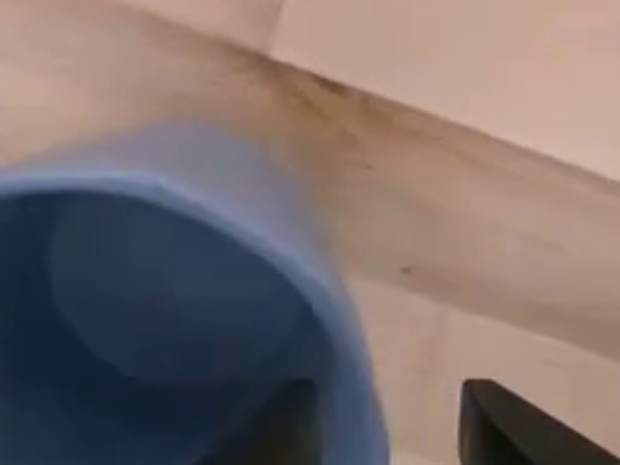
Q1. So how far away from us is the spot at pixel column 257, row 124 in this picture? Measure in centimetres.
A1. 19.9

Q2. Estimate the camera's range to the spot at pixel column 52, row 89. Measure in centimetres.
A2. 19.6

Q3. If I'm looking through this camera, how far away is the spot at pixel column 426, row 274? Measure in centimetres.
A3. 21.1

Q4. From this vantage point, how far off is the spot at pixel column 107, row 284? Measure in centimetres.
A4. 20.9

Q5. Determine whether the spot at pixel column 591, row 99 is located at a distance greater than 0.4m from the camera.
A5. No.

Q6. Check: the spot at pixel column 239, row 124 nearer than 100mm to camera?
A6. No.

